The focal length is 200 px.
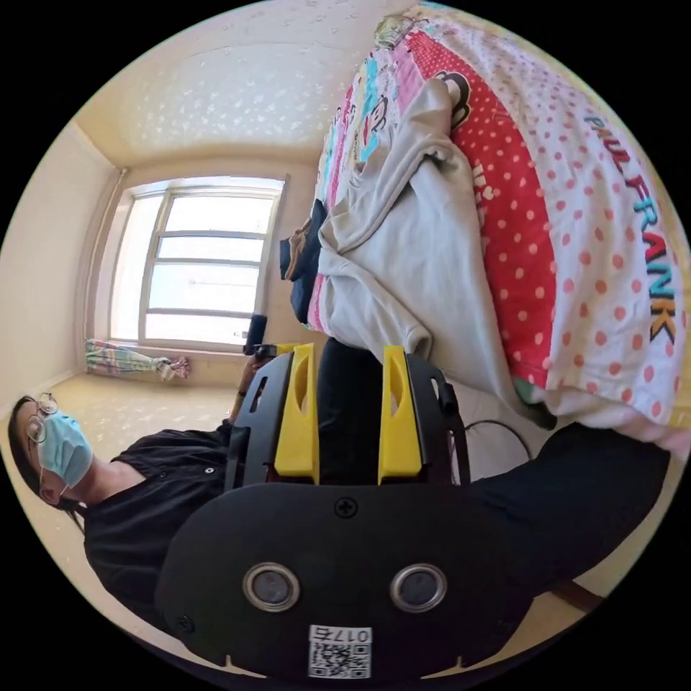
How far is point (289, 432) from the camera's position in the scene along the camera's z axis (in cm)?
7.0

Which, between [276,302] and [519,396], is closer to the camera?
[519,396]

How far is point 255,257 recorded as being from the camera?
6.170ft

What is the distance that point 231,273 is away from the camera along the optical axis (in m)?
1.868

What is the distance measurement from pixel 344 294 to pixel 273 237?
72.84 inches

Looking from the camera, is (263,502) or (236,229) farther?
(236,229)

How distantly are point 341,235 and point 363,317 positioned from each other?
0.780 ft

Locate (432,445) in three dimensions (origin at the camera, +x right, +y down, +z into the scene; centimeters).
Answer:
(3.2, 3.4, 6.5)

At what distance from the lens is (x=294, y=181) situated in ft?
5.260

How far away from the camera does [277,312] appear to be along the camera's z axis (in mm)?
1933

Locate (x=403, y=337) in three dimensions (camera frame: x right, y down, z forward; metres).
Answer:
(0.069, -0.020, 0.233)

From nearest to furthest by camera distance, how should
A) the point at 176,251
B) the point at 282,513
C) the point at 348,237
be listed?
1. the point at 282,513
2. the point at 348,237
3. the point at 176,251

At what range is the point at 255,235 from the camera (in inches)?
71.40

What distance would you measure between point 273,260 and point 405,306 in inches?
78.12

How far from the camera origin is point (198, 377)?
1.784m

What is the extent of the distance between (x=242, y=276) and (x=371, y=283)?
6.900 ft

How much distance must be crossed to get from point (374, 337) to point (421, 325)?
112mm

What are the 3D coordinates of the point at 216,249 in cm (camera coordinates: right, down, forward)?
(-142.3, -114.6, 176.8)

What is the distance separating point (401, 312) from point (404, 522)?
0.710ft

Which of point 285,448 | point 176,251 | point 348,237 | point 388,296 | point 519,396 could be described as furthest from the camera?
point 176,251

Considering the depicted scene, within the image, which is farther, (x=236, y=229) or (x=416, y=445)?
(x=236, y=229)

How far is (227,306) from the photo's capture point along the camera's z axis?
6.353 feet

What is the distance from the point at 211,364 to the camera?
5.940 feet
